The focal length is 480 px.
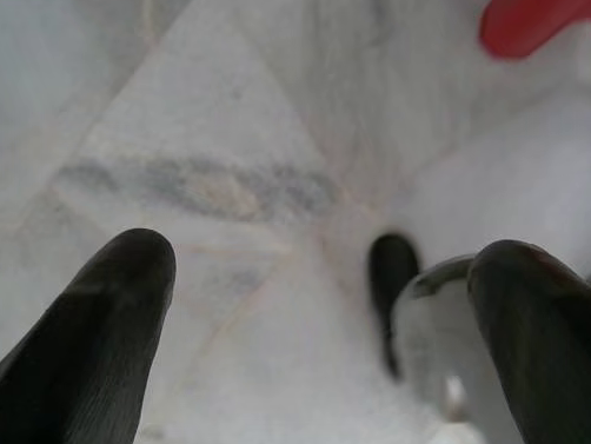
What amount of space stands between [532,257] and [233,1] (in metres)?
0.64

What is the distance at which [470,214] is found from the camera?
0.62 metres

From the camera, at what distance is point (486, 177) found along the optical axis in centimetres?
61.8

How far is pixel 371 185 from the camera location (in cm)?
62.7

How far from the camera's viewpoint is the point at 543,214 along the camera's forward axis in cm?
61.4

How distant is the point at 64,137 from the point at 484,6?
586mm

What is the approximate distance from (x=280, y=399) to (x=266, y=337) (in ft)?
0.29

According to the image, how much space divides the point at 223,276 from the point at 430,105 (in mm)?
352

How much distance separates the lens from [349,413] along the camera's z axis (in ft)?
2.06

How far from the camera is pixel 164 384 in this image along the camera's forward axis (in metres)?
0.65

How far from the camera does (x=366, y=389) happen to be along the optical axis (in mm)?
625

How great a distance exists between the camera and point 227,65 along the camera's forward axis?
2.098ft

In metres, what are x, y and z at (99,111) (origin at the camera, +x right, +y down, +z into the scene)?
(-0.271, -0.152, 0.652)

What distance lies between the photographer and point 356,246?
62.7 cm

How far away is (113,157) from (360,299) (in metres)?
0.39

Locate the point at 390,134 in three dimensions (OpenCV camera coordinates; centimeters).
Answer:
(12.1, -11.3, 62.6)

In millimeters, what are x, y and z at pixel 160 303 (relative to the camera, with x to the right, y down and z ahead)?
(-26, 16, 91)

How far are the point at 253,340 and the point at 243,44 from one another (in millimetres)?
397
